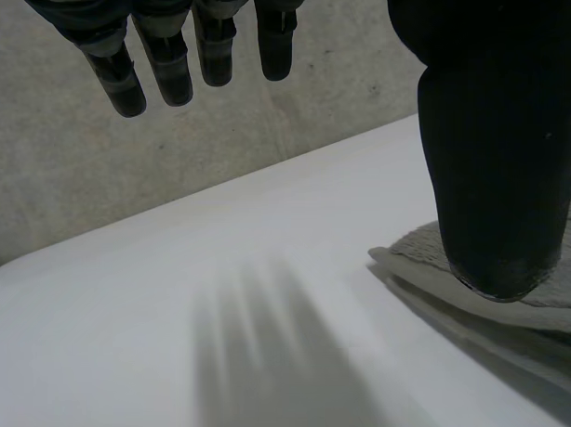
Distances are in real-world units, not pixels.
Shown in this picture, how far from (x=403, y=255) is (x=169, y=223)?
16.21 inches

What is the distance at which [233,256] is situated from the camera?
0.393 m

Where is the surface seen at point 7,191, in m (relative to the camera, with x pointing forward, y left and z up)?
(0.629, 0.477, 0.038)

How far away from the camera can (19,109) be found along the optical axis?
59.6 centimetres

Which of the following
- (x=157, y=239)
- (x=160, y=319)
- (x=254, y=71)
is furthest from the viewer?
(x=254, y=71)

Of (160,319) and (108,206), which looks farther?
(108,206)

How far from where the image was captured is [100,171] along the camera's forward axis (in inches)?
25.72

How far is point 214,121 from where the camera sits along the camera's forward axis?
673mm

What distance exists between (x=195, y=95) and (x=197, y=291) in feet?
1.387

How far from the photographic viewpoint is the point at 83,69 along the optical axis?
599 mm

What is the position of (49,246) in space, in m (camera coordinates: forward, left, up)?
(0.666, 0.431, -0.060)

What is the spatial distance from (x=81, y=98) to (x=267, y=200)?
0.369m

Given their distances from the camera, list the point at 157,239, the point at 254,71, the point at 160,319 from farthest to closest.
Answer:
the point at 254,71, the point at 157,239, the point at 160,319

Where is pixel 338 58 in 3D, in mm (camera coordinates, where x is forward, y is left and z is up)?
(693, -102, 295)

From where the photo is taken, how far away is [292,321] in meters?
0.265

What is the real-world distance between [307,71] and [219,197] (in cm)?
29.1

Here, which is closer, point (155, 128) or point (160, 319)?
point (160, 319)

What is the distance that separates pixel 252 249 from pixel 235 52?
1.352ft

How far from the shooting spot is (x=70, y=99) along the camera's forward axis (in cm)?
60.8

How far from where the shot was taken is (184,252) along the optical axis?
1.464 feet

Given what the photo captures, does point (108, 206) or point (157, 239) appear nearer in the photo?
point (157, 239)

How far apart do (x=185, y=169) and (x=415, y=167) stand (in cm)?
41.6

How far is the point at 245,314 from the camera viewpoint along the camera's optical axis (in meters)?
0.290
